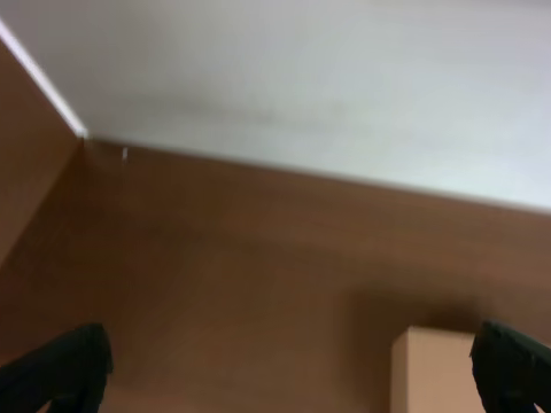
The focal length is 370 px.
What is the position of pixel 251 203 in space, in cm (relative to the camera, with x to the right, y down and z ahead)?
(-4.2, -0.5, 68.8)

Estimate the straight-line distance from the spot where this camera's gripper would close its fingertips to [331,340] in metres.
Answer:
0.49

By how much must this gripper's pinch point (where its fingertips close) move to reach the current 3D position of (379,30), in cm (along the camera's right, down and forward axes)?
(11.9, -24.4, 34.1)

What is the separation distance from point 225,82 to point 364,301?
40.2cm

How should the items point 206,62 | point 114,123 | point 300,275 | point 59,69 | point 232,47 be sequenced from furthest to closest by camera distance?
1. point 114,123
2. point 59,69
3. point 300,275
4. point 206,62
5. point 232,47

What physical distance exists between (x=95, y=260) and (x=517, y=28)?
2.266 ft

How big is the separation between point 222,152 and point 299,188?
0.17 meters

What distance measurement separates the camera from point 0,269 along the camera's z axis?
657 mm

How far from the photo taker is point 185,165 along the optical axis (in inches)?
29.37

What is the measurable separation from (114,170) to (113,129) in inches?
3.27

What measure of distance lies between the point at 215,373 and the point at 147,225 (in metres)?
0.29

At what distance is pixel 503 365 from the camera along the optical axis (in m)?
0.08

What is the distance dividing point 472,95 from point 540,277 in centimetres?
32.6

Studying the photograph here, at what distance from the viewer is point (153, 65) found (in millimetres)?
584

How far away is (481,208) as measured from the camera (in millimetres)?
648

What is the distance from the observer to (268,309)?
1.921 ft

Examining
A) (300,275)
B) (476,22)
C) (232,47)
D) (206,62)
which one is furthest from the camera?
(300,275)

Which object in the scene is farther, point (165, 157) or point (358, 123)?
point (165, 157)

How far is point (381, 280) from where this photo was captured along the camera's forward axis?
0.59 meters

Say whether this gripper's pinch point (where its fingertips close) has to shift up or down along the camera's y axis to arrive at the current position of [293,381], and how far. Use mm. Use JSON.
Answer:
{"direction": "down", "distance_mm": 216}

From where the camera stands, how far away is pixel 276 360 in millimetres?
545

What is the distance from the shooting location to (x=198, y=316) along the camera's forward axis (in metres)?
0.59

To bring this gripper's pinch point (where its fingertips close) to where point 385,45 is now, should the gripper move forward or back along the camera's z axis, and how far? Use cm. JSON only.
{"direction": "forward", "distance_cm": 35.5}

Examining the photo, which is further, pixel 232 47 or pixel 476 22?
pixel 232 47

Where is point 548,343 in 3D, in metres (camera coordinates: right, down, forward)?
(0.404, 0.204, 0.524)

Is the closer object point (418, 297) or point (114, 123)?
point (418, 297)

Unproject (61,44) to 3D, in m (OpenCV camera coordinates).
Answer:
(-0.332, -0.252, 0.594)
